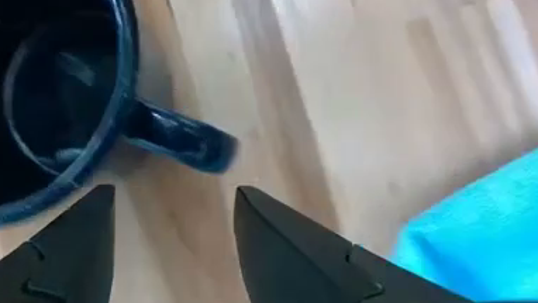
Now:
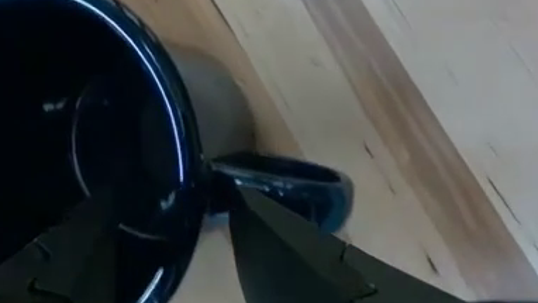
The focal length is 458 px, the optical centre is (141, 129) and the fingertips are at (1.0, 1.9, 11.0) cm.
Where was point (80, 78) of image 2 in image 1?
[37, 15]
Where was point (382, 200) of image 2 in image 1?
[255, 169]
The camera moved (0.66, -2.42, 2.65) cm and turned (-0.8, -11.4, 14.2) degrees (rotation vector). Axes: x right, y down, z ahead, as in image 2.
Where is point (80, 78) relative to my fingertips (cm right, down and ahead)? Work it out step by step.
In image 1: (37, 15)
Lens distortion: small
With the camera's turn undone = (37, 15) rotated by (0.8, 11.4, -14.2) degrees = (104, 29)
Shift in y = 29 - 78 = -49 px
Pixels from centre = 29 - 129 = -100 px
Depth = (focal length × move down - pixels from centre × move ahead) / shift = (458 × (-2.42) - (-100) × 2.65) / (-49) = (-1108.36 - (-265)) / (-49) = -843.36 / (-49) = 17.2 cm
Right of the camera = (x - centre x) × depth / focal length = (80 - 141) × 17.2 / 458 = -2.3 cm
Down from the camera = (y - centre y) × depth / focal length = (78 - 129) × 17.2 / 458 = -1.9 cm
From the fingertips = (right, down, depth) - fingertips = (-2.3, -1.9, 17.2) - (1.0, 1.9, 11.0) = (-3.3, -3.8, 6.2) cm
Between the fingers? no
